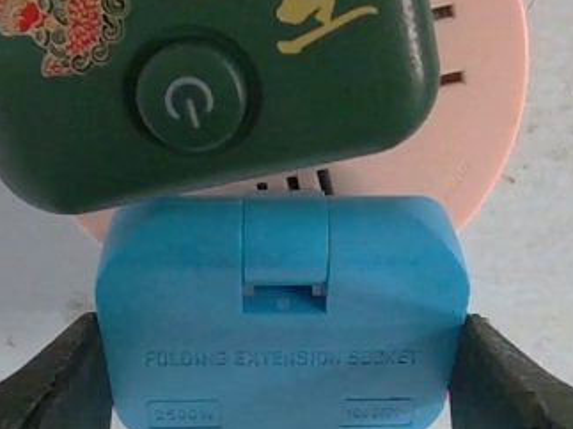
Operator: To separate the round pink plastic power socket @ (444,167) from the blue folding extension socket @ (282,300) by inserting the gripper between them, on which side of the round pink plastic power socket @ (444,167) does it enter in the image, right or left?
Robot: left
Operator: To stop the blue folding extension socket @ (282,300) from being pushed sideways into the round pink plastic power socket @ (444,167), which side of the blue folding extension socket @ (282,300) should a stopper go on, right or left, as the camera sees it?
Robot: right
Operator: If the round power button @ (188,87) and the blue folding extension socket @ (282,300) were lined up directly in front of the lens without changing how far each is from it, which would be at least partly hidden, the blue folding extension socket @ (282,300) or the round power button @ (188,87)?
Robot: the blue folding extension socket
Operator: If held right in front of the wrist camera, which would block less of the view, the blue folding extension socket @ (282,300) or the round power button @ (188,87)?
Robot: the round power button
Operator: A scanner reads this picture one horizontal line at a time, beginning with the bottom line. Which of the round power button @ (188,87) or the blue folding extension socket @ (282,300) does it reach first?
Robot: the blue folding extension socket
Operator: Towing the round power button @ (188,87) and the blue folding extension socket @ (282,300) away from the lens together, is the round power button @ (188,87) the trailing one?
Robot: yes
